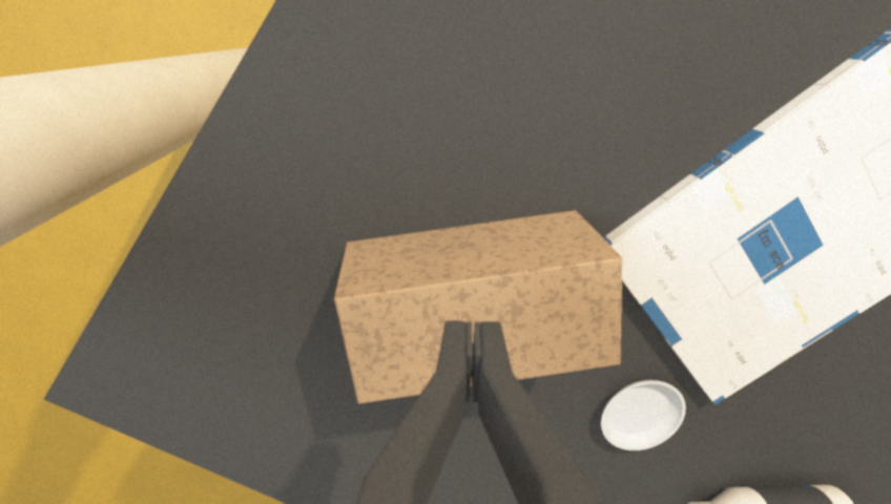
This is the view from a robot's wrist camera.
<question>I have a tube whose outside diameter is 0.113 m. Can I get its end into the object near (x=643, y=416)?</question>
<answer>No.</answer>
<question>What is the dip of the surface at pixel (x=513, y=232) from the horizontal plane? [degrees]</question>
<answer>Approx. 90°.</answer>
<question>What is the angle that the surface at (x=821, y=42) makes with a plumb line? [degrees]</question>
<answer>Approx. 90°.</answer>
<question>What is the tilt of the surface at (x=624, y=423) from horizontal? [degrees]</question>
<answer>Approx. 0°.</answer>
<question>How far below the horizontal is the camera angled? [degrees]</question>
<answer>Approx. 67°.</answer>
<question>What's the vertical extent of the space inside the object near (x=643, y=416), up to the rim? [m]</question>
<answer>Approx. 0.007 m.</answer>
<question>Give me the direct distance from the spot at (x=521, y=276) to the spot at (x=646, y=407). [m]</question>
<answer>Approx. 0.189 m.</answer>
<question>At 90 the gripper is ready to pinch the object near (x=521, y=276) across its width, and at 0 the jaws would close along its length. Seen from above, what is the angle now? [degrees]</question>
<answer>Approx. 7°.</answer>
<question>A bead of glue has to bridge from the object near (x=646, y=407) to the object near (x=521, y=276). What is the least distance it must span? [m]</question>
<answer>Approx. 0.072 m.</answer>
